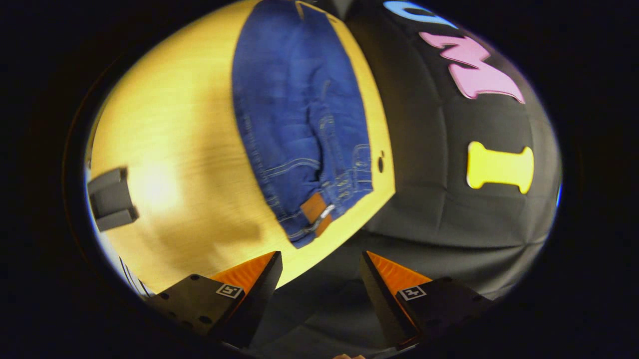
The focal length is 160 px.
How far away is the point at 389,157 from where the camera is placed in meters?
0.56

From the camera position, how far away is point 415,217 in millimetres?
545

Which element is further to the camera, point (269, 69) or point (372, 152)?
point (372, 152)

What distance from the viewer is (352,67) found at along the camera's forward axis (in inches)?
14.50

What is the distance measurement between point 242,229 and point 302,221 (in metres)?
0.08

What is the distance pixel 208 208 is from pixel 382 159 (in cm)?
49.3

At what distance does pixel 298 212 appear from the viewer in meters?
0.21

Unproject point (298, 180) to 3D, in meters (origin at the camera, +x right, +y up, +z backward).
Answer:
(-0.029, 0.005, -0.215)

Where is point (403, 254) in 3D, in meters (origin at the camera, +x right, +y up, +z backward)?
(0.361, -0.350, -0.568)

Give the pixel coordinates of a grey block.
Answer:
(111, 199)

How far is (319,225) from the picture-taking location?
0.22 metres

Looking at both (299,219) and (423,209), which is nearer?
(299,219)

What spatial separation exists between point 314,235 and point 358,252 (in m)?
0.51

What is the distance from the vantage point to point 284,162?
0.656ft

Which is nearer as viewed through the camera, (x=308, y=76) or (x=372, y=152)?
(x=308, y=76)

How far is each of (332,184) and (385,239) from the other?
1.855 feet

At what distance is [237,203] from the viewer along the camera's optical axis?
16.1 centimetres

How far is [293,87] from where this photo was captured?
20.7 centimetres
